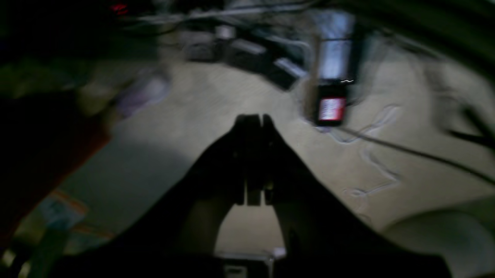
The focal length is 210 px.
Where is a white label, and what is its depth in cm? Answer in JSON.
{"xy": [330, 104], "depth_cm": 65.2}
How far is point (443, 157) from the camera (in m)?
0.779
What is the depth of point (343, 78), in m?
0.616
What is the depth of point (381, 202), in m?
0.935
